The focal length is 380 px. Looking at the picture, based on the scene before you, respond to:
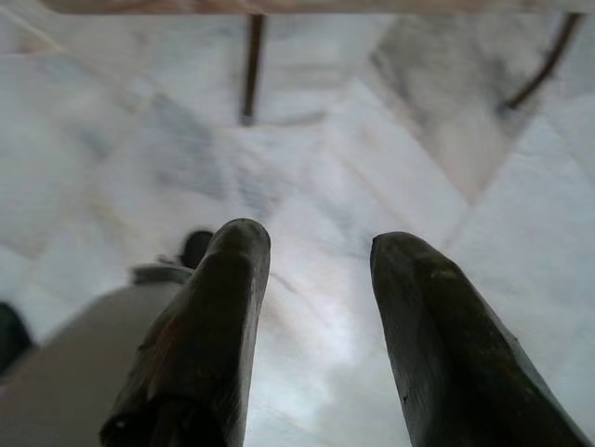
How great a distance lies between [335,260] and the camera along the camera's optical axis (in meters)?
0.66

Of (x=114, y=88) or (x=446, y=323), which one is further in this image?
(x=114, y=88)

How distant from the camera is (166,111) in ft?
2.04

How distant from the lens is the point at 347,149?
0.66 meters

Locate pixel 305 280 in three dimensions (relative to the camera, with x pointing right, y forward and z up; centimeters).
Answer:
(1.9, 65.8, -11.1)

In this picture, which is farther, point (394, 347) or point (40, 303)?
point (40, 303)

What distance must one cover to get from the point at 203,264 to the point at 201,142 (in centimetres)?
58.9

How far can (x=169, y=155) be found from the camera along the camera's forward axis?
0.63 meters

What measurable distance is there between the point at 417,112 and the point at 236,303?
0.69 meters

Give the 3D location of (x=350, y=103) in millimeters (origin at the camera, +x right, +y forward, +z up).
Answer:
(101, 663, 202)

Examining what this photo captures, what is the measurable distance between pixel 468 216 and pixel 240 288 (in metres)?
0.71

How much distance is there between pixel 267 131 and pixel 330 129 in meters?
0.11

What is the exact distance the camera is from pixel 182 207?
63.0 centimetres

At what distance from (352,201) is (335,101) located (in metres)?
0.18

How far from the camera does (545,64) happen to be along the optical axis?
1.963 ft

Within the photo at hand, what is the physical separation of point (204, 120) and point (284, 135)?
0.14 meters

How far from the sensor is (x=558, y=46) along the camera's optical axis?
56.6cm

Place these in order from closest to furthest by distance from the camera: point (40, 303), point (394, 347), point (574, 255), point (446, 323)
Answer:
point (446, 323) → point (394, 347) → point (40, 303) → point (574, 255)

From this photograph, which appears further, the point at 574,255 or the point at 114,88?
the point at 574,255

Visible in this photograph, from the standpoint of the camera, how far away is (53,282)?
1.989 ft

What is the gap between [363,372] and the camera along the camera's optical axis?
672mm

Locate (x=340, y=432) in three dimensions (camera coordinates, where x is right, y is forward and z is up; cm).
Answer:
(8.4, 66.8, -38.7)

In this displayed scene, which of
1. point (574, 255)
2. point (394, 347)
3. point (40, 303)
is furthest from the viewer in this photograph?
point (574, 255)
